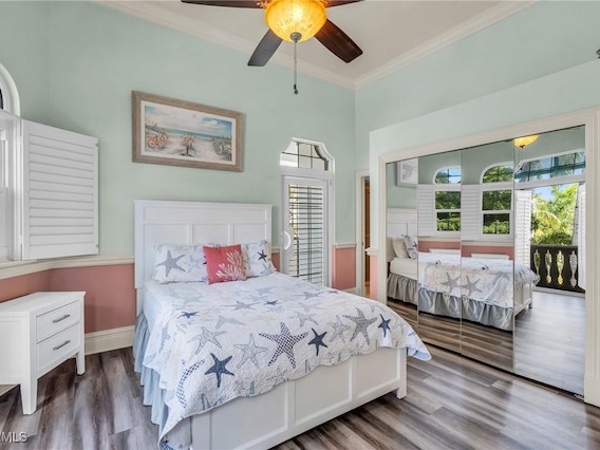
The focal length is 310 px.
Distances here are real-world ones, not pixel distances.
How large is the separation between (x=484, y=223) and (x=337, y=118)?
2778 millimetres

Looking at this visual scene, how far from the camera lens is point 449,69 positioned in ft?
12.4

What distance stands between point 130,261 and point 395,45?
4077 millimetres

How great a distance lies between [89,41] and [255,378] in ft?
11.4

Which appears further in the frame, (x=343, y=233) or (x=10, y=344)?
(x=343, y=233)

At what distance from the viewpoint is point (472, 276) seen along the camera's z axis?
3026mm

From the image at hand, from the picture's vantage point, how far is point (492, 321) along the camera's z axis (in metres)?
2.89

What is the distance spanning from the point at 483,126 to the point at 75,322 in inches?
157

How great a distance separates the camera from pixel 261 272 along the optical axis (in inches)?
132

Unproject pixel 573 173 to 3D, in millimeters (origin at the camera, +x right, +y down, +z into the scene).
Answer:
(2076, -390, 2417)

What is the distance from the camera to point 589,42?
278 cm

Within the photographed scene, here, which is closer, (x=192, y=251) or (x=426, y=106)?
(x=192, y=251)

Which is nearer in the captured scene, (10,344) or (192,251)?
(10,344)

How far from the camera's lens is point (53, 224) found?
8.80 feet

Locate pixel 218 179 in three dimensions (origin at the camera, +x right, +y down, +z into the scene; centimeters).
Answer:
(-101, -56, 378)

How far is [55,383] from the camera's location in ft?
8.00

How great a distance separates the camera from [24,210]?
98.4 inches

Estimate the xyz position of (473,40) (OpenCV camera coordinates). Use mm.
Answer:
(1962, -2086, 3563)

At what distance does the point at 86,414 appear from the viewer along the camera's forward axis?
206 cm

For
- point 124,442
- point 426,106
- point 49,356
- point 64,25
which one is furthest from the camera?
point 426,106

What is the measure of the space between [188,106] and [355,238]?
3.09 metres

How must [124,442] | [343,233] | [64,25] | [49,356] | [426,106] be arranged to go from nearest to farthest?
[124,442]
[49,356]
[64,25]
[426,106]
[343,233]

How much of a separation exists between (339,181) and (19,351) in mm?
4090
